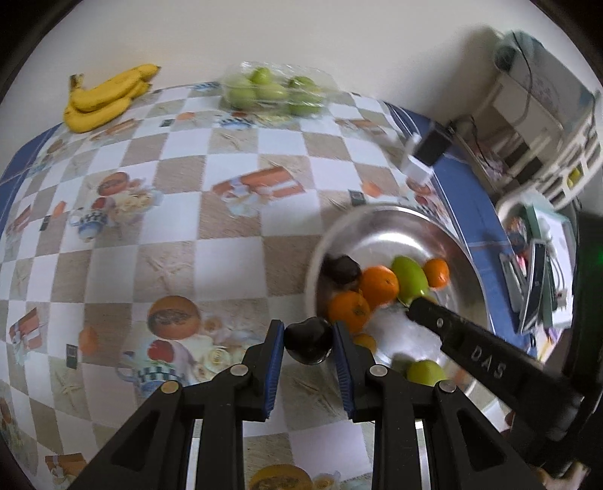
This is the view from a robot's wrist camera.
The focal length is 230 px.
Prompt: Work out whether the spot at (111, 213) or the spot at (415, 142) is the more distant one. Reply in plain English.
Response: Comparing how far the spot at (111, 213) and the spot at (415, 142) are from the camera, the farther is the spot at (415, 142).

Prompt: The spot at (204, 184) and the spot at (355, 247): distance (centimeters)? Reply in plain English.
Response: The distance separating the spot at (204, 184) and the spot at (355, 247) is roughly 18.3cm.

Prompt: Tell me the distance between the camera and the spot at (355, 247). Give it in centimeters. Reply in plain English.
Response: The camera's distance to the spot at (355, 247) comes out to 23.9cm.

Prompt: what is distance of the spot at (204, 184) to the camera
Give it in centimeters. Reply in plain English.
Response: From the viewpoint of this photo, the spot at (204, 184) is 23.4cm away.

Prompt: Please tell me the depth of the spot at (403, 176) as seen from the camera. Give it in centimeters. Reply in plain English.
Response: From the lens, the spot at (403, 176) is about 32.1cm away.

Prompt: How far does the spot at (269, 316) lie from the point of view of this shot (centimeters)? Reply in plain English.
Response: In camera coordinates, the spot at (269, 316) has a depth of 19.8cm.

